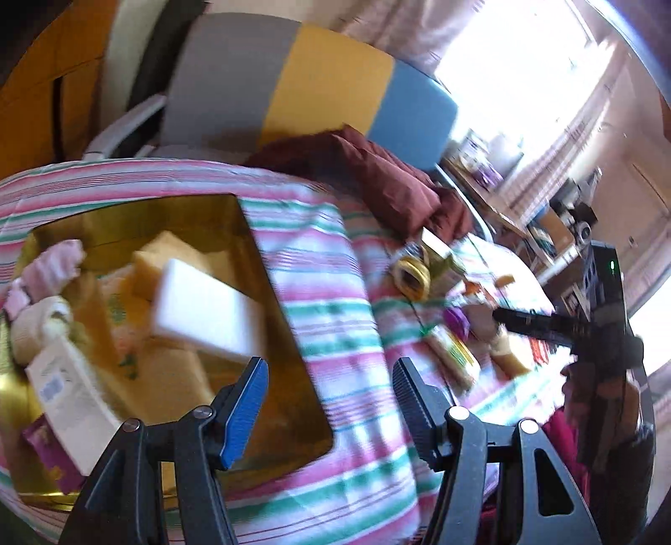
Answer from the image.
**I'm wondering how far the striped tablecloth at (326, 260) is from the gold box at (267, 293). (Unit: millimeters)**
Close to 126 mm.

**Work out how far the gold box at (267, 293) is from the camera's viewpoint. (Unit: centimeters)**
21.4 cm.

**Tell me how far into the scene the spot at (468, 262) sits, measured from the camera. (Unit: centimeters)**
Its depth is about 51.2 cm.

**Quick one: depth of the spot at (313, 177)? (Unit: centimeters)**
That's 45.3 cm.

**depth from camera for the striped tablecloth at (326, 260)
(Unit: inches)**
Estimated at 12.7 in.

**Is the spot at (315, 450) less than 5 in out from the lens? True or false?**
False

